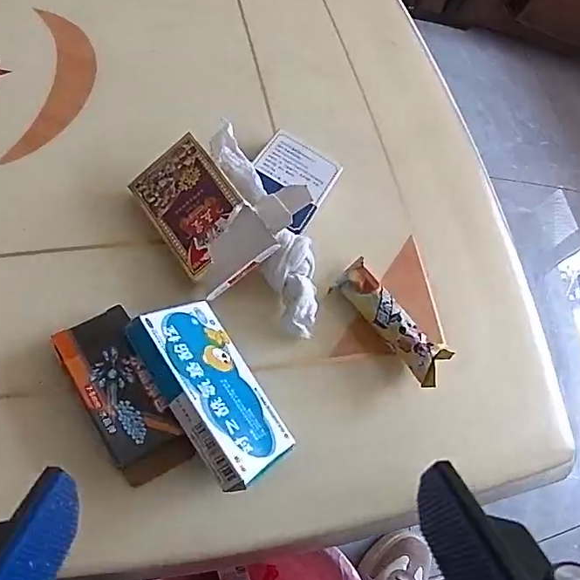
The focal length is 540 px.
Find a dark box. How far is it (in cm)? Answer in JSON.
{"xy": [143, 438], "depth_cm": 30.3}
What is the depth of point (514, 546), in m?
0.082
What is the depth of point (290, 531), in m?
0.331
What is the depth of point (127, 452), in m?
0.298
